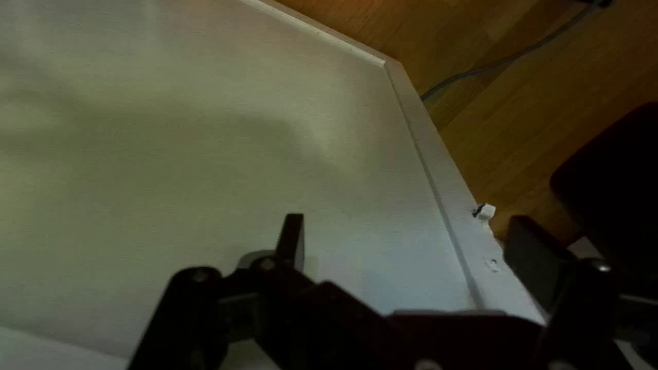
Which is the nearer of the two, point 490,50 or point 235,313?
point 235,313

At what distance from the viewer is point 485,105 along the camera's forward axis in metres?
0.828

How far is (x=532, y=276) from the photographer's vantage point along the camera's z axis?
140 mm

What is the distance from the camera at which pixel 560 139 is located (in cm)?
85.9

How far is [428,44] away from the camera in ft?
2.521

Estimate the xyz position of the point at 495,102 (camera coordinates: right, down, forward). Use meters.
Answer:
(0.356, -0.185, 0.822)

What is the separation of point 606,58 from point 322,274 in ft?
2.840

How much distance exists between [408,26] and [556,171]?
0.502m

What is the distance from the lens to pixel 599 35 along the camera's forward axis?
743 millimetres

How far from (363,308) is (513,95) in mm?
850

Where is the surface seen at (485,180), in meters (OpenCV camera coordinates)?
(0.376, -0.015, 0.924)

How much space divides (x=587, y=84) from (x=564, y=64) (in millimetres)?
72

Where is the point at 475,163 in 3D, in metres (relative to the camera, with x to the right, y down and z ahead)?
(0.343, -0.056, 0.902)

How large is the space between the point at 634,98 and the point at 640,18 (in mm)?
166

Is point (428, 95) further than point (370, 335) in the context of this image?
Yes

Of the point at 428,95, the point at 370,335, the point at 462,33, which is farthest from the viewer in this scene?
the point at 428,95

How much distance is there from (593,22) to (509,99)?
0.648 ft

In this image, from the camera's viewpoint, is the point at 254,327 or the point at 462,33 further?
the point at 462,33

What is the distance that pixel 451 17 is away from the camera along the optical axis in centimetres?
74.0

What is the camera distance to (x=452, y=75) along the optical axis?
0.798m

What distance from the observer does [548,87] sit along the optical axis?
2.626ft

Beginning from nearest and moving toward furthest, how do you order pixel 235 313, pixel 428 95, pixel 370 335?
pixel 370 335
pixel 235 313
pixel 428 95

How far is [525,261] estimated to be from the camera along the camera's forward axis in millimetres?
145
